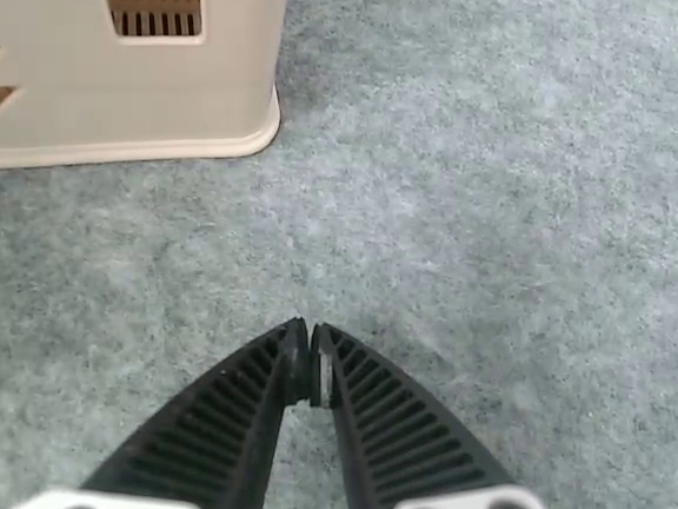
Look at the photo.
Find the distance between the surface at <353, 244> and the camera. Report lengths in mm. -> Roughly 190 millimetres.
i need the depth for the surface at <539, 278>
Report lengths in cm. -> Roughly 19.8 centimetres.
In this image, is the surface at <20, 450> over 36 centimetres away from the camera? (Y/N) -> N.
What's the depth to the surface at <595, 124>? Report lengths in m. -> Roughly 0.233 metres.
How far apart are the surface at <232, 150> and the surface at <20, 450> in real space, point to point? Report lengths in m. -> Roughly 0.113 metres.
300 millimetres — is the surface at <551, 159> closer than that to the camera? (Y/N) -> Y.
